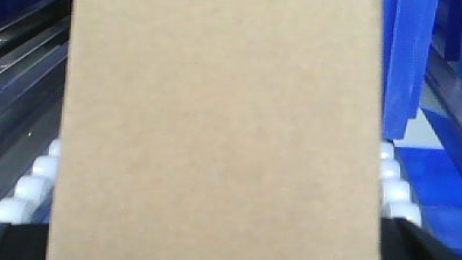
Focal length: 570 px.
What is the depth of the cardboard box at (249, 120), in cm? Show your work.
Actual size ~ 4.7 cm
Endpoints: (64, 119), (380, 121)
Apparent size = sqrt((380 - 64)**2 + (121 - 119)**2) = 316 px
Distance = focal length * actual size / apparent size = 570 * 4.7 / 316 = 8.5 cm
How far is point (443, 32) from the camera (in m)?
0.737
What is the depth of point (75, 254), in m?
0.086
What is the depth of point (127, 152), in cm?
8.7
